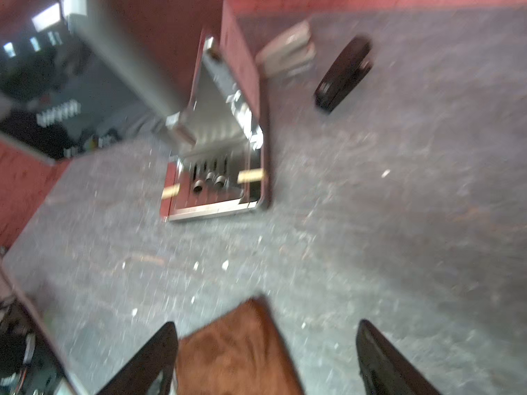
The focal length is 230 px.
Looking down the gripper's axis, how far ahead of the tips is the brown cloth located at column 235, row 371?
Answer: 9.9 centimeters.
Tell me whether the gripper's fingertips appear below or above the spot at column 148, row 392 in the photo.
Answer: Above.
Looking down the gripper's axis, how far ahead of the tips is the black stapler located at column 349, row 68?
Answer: 31.8 centimeters.
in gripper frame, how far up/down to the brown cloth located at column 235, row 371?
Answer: Down by 19.4 centimeters.
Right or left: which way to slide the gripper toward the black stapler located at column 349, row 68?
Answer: Right.
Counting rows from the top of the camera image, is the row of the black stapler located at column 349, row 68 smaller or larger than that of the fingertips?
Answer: Smaller.
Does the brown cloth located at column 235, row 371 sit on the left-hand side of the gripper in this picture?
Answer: Yes.
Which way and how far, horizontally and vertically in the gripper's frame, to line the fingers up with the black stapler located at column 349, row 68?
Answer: Right by 12.0 centimeters, up by 10.1 centimeters.
